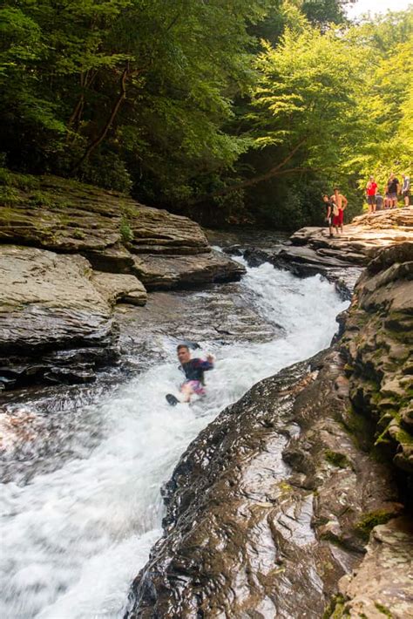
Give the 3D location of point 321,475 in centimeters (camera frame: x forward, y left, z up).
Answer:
(299, -91, -131)

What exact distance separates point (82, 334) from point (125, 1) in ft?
25.3

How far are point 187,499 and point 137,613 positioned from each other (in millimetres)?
1068

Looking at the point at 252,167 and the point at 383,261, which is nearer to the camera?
the point at 383,261

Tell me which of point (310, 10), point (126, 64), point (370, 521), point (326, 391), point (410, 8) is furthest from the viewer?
point (410, 8)

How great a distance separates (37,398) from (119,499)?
214cm

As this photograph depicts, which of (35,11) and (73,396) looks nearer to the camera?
(73,396)

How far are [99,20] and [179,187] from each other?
24.1 feet

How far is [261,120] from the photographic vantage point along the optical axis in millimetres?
18906

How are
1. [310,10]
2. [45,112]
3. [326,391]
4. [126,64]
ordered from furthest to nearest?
[310,10], [126,64], [45,112], [326,391]

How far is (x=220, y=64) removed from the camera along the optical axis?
1183cm

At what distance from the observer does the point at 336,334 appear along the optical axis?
274 inches

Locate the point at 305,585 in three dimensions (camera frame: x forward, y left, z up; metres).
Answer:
(2.18, -0.57, -1.58)

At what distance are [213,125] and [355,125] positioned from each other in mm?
8308

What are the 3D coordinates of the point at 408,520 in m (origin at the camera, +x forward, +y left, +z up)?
(2.23, -1.18, -1.24)

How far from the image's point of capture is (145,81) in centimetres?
1257

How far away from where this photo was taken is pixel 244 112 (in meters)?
19.6

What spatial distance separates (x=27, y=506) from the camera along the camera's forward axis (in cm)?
393

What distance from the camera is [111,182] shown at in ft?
46.0

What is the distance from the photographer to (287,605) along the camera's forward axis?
2.08 meters

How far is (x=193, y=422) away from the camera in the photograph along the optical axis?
5547mm

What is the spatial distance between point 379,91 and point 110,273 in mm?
24728

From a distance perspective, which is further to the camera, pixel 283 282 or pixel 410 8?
pixel 410 8
